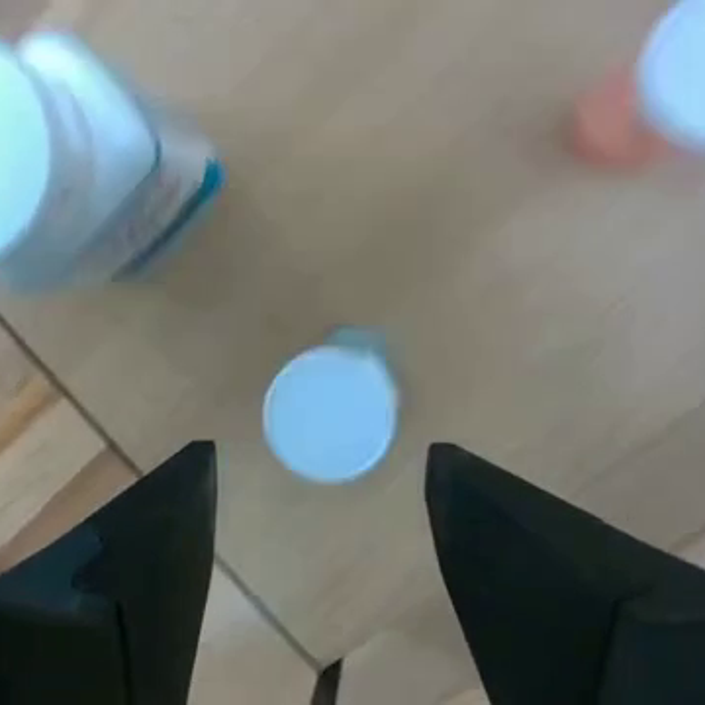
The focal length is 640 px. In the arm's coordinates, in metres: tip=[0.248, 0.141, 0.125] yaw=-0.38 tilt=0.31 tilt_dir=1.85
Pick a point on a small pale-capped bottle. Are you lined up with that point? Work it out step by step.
Small pale-capped bottle: at (331, 410)
Where the gripper would land: (335, 440)
Error right in the image: about 0.000 m
Error up in the image: about 0.006 m
Image right, in the arm's axes = (cos(yaw), sin(yaw)) = (cos(-0.38), sin(-0.38)) = (0.929, -0.371)
Image up, in the arm's axes = (-sin(yaw), cos(yaw)) = (0.371, 0.929)
Move = error right * image right + error up * image up = 0.000 * (0.929, -0.371) + 0.006 * (0.371, 0.929) = (0.002, 0.006) m
Target = tip + move = (0.248, 0.141) + (0.002, 0.006) = (0.250, 0.147) m
Distance to move = sqrt(0.002^2 + 0.006^2) = 0.006 m
Lined up (within 0.02 m)? 0.006 < 0.02, so yes
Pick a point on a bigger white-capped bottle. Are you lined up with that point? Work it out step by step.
Bigger white-capped bottle: at (16, 159)
Where the gripper would land: (335, 440)
Error right in the image: about -0.053 m
Error up in the image: about 0.053 m
Image right, in the arm's axes = (cos(yaw), sin(yaw)) = (cos(-0.38), sin(-0.38)) = (0.929, -0.371)
Image up, in the arm's axes = (-sin(yaw), cos(yaw)) = (0.371, 0.929)
Move = error right * image right + error up * image up = -0.053 * (0.929, -0.371) + 0.053 * (0.371, 0.929) = (-0.030, 0.069) m
Target = tip + move = (0.248, 0.141) + (-0.030, 0.069) = (0.218, 0.210) m
Distance to move = sqrt((-0.030)^2 + 0.069^2) = 0.075 m
Lined up (within 0.02 m)? 0.075 >= 0.02, so no
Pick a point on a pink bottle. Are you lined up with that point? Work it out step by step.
Pink bottle: at (704, 89)
Where the gripper would land: (335, 440)
Error right in the image: about 0.062 m
Error up in the image: about 0.065 m
Image right, in the arm's axes = (cos(yaw), sin(yaw)) = (cos(-0.38), sin(-0.38)) = (0.929, -0.371)
Image up, in the arm's axes = (-sin(yaw), cos(yaw)) = (0.371, 0.929)
Move = error right * image right + error up * image up = 0.062 * (0.929, -0.371) + 0.065 * (0.371, 0.929) = (0.082, 0.037) m
Target = tip + move = (0.248, 0.141) + (0.082, 0.037) = (0.330, 0.178) m
Distance to move = sqrt(0.082^2 + 0.037^2) = 0.090 m
Lined up (within 0.02 m)? 0.090 >= 0.02, so no
